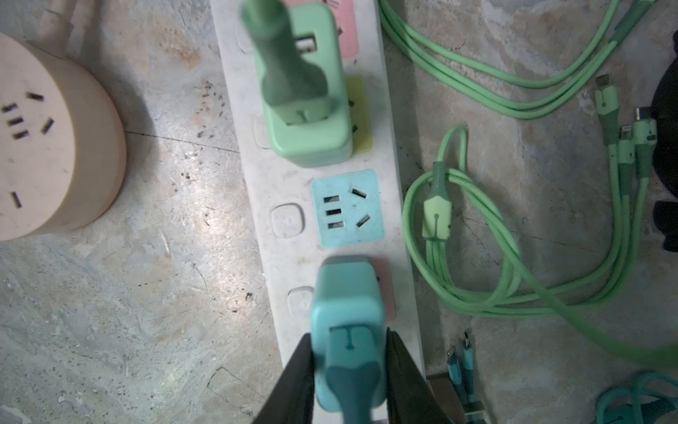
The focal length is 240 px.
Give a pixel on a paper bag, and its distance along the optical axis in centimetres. I can't spot any paper bag.
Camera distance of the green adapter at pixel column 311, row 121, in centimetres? Depth: 6.8 cm.
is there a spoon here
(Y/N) N.
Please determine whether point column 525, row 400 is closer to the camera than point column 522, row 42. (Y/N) N.
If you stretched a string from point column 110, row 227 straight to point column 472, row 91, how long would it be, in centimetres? It's about 23.8 cm.
